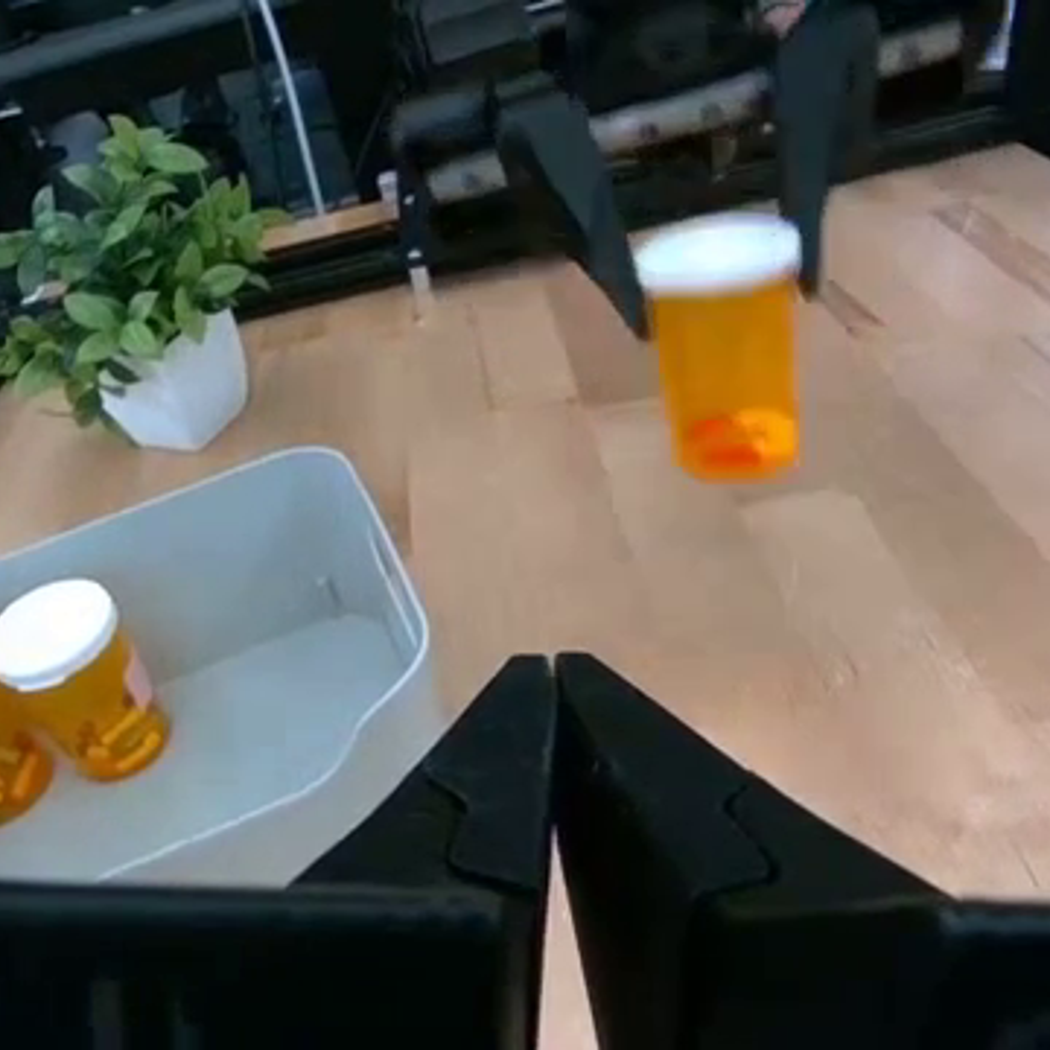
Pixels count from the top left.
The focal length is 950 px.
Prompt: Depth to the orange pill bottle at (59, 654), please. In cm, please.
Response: 32.1

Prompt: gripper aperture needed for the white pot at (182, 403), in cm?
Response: 7.5

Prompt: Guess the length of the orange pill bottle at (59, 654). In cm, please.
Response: 7.6

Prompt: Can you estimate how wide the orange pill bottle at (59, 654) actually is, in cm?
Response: 4.1

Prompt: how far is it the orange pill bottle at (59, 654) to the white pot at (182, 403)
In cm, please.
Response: 20.6

